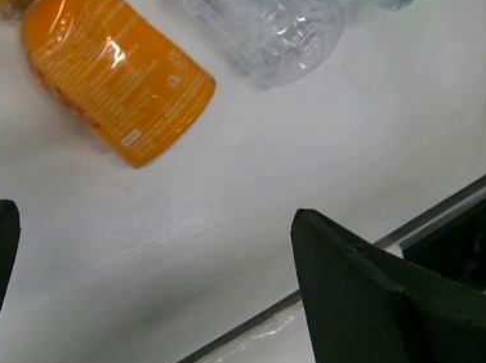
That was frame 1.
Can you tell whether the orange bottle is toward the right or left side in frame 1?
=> left
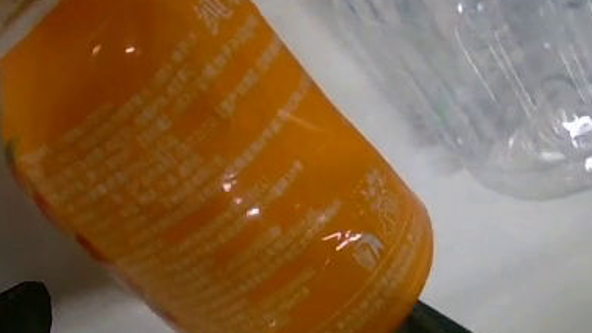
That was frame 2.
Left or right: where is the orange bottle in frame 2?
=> left
